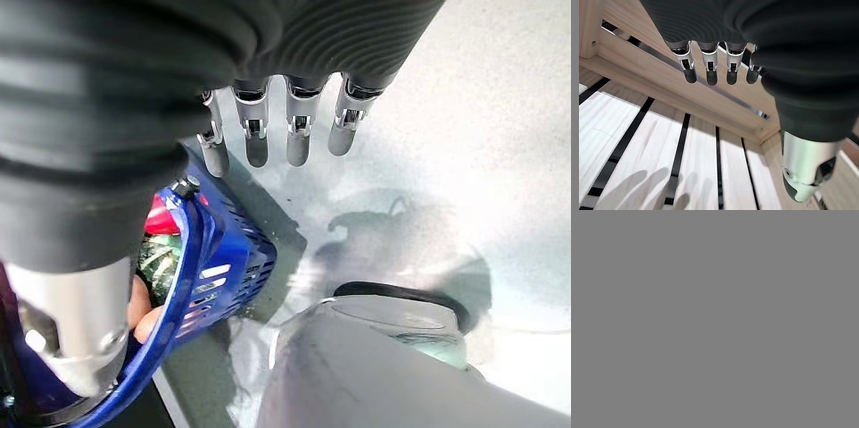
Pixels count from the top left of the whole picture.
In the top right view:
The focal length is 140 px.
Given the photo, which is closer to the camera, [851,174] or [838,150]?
[838,150]

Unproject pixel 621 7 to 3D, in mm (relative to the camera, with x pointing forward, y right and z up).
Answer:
(198, -146, 154)

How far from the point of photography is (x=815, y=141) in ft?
0.209

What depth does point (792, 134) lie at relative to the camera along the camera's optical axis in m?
0.069

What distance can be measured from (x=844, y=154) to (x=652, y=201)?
0.283 m

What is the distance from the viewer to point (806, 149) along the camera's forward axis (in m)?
0.068

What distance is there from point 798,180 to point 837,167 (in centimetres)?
19.2

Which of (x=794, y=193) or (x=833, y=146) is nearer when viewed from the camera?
(x=833, y=146)

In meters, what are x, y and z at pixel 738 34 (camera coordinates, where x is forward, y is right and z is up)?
(0.066, 0.008, 0.038)

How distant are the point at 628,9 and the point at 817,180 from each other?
0.297 meters

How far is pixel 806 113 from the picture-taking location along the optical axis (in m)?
0.058

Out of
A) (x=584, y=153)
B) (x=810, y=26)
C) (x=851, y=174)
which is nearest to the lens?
(x=810, y=26)

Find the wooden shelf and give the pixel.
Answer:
(644, 144)

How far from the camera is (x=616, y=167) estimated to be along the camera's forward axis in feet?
0.541

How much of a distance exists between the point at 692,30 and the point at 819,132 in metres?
0.078

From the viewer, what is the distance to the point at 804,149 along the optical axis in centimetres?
6.8

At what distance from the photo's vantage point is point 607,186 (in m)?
0.147

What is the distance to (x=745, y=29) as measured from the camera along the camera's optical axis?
0.058 meters
